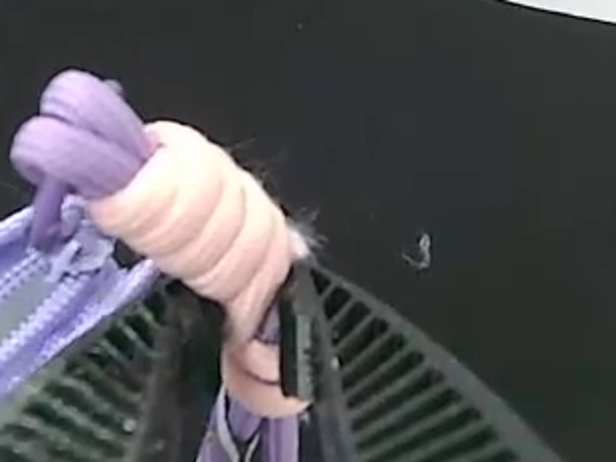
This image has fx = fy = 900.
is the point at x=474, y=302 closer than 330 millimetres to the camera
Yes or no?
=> no
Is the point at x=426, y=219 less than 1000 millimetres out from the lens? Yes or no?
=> yes
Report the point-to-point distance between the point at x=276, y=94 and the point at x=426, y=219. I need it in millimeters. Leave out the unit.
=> 96
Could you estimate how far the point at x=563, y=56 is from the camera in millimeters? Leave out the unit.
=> 507
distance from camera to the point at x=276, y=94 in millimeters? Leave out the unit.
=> 439
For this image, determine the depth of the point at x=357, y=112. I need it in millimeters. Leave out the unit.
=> 448
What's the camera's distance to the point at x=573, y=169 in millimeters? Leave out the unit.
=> 470
